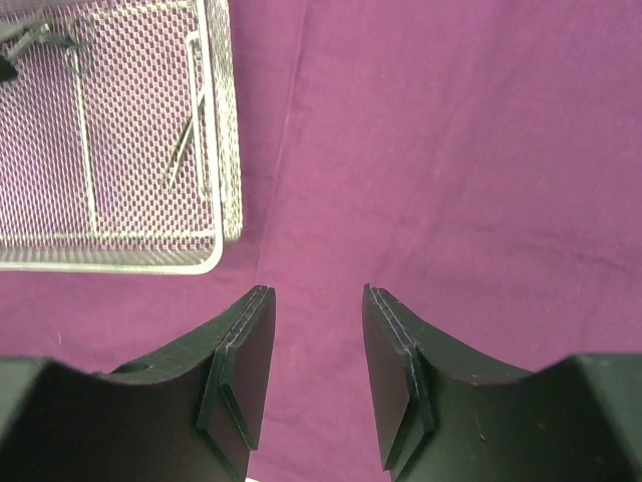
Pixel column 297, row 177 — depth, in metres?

0.359 metres

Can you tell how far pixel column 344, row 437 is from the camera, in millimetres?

389 millimetres

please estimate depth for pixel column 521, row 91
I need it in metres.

0.314 metres

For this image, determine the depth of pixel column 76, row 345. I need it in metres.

0.433 metres

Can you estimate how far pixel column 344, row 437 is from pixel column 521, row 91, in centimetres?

35.1 centimetres

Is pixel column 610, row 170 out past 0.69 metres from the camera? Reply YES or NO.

NO

